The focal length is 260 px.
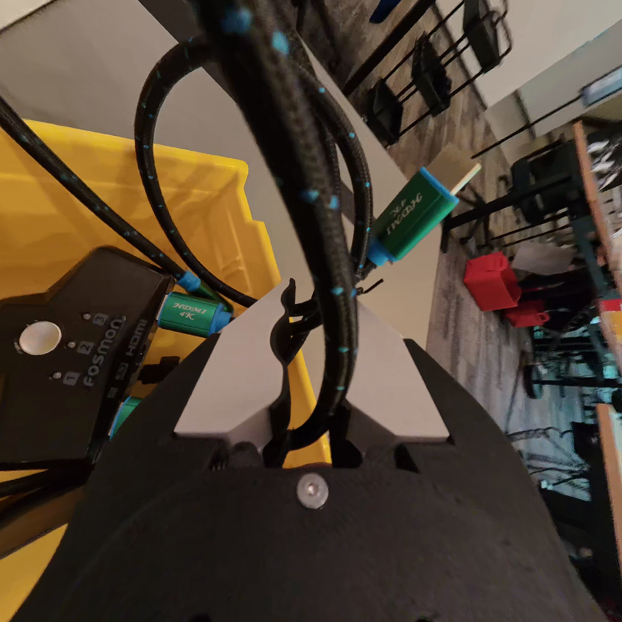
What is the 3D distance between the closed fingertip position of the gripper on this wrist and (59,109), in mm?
218

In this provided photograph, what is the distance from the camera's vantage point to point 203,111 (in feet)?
0.821

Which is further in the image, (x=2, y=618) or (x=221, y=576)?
(x=2, y=618)

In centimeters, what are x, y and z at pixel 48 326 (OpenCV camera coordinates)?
(-10.8, 0.6, 10.7)

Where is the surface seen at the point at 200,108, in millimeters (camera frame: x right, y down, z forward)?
(-106, -193, 249)

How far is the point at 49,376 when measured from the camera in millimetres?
103

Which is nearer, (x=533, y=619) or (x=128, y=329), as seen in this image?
(x=533, y=619)

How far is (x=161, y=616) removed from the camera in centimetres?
3.6

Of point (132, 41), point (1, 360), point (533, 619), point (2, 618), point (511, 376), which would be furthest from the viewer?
point (511, 376)

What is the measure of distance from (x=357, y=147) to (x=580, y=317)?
346.5 cm

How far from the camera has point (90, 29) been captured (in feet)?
0.662

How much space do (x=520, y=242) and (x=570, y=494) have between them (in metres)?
2.718

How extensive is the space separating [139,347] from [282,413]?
0.283 feet

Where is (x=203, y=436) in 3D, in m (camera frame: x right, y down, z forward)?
(-0.026, 0.030, 0.063)

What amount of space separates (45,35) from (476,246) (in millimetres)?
3046

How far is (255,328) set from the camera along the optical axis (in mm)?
98

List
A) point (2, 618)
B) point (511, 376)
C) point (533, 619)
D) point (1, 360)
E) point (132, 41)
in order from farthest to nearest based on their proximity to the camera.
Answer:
point (511, 376)
point (132, 41)
point (2, 618)
point (1, 360)
point (533, 619)

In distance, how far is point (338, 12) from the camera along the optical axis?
5.665 ft

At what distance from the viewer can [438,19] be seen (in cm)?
296.2

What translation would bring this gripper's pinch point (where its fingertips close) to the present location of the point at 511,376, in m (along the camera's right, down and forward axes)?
(2.003, 0.667, 2.453)

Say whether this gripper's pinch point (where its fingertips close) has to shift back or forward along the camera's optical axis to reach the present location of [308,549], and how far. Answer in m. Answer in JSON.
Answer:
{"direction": "back", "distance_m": 0.110}

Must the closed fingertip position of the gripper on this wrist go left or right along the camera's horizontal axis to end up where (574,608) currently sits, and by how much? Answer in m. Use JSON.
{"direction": "right", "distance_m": 0.040}

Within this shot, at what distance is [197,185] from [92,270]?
69 mm

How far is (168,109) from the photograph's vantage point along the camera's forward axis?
0.229 m

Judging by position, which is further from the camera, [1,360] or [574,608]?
[1,360]

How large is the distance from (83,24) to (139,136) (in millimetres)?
213

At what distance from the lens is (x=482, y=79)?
332.9 centimetres
